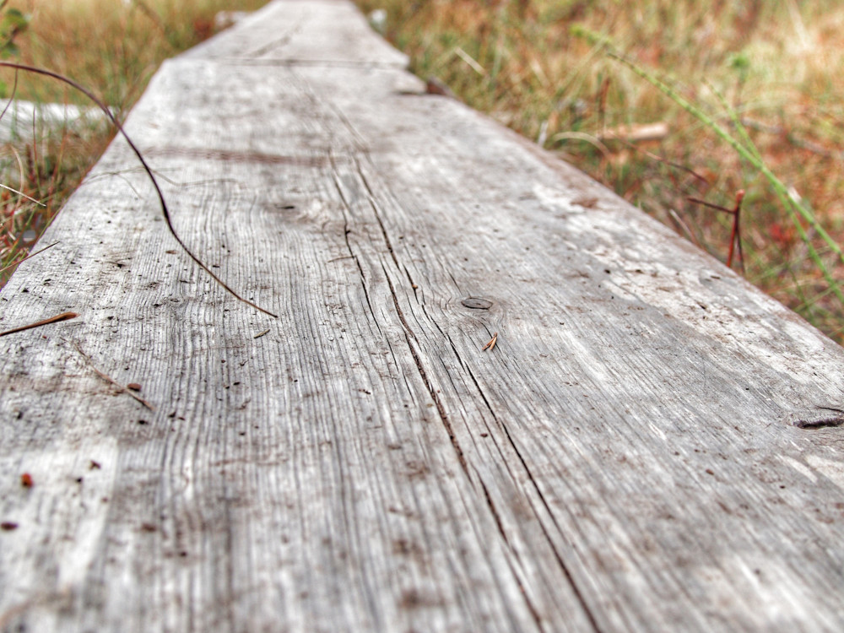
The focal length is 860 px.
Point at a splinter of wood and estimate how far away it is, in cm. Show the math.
Pixel: (110, 379)
Opposite edges: (71, 342), (154, 410)
Size in pixels = √((154 - 71)² + (410 - 342)²) = 107 px
True size ≈ 3.3 cm
Depth = focal length · true size / size in pixels = 860 · 3.3 / 107 = 26.5 cm
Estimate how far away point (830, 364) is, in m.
0.30
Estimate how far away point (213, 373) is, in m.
0.28
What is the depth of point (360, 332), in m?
0.30
